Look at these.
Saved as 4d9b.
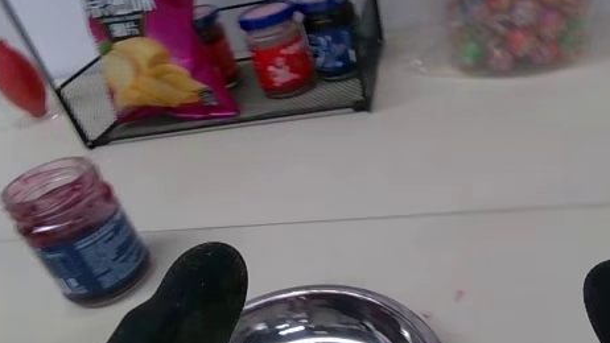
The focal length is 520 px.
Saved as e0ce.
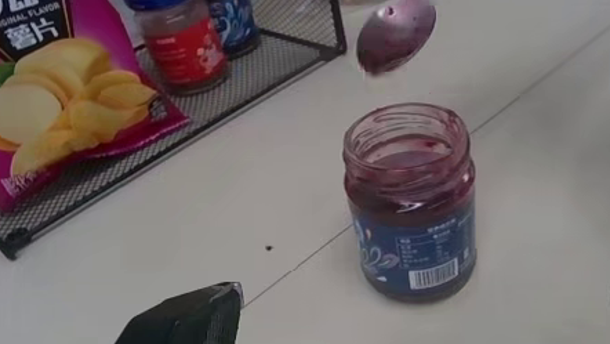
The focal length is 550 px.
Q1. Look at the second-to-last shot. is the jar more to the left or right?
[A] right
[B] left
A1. B

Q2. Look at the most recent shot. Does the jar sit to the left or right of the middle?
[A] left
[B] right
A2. B

